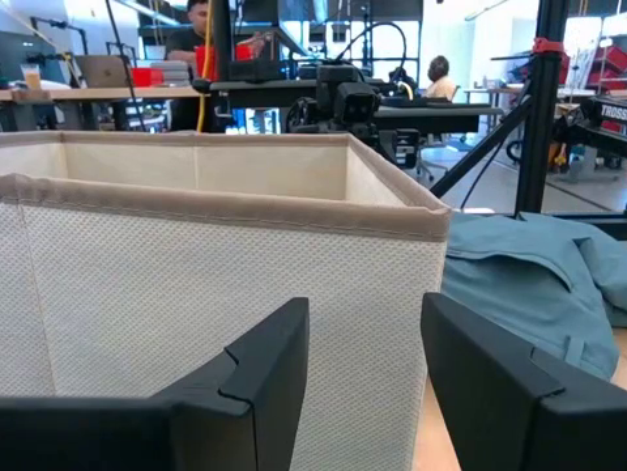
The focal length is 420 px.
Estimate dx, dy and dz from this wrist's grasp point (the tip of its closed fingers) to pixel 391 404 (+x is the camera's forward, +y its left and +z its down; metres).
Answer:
(0.031, -0.011, 0.037)

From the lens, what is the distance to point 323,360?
0.14m

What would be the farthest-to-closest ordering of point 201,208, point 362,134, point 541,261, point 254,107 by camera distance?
point 254,107 → point 362,134 → point 541,261 → point 201,208

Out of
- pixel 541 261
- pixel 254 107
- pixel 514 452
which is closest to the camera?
pixel 514 452

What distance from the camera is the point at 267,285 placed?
0.13m

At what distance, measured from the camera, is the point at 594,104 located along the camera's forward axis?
790 millimetres

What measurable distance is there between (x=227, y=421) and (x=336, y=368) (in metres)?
0.10

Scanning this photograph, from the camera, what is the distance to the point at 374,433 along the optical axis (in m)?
0.14

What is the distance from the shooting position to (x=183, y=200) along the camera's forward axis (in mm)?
129

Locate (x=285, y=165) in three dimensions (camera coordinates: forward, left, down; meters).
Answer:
(0.396, 0.026, -0.065)

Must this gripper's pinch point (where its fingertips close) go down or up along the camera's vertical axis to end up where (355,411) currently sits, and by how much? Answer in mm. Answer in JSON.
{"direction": "down", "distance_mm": 39}

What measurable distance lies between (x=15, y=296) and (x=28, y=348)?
0.02 metres

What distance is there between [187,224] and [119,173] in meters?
0.31

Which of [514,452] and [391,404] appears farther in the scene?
[391,404]

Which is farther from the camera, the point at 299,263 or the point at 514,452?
the point at 299,263

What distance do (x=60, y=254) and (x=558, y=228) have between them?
0.45 m

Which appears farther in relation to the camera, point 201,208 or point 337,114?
point 337,114

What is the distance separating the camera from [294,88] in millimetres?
988

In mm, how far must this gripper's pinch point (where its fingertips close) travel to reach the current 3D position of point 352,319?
25

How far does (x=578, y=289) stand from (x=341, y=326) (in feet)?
1.14

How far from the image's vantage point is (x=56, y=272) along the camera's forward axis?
0.14 metres

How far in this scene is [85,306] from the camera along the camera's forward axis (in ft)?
0.47

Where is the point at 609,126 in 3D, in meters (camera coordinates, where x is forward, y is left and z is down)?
(0.788, -0.573, -0.211)

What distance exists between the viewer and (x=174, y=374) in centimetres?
14.5

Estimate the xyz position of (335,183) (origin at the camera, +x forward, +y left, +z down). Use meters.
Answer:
(0.401, -0.021, -0.049)

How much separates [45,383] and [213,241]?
0.08m

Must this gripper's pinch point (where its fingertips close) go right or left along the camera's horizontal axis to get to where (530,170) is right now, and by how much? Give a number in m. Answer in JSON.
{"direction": "right", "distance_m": 0.367}
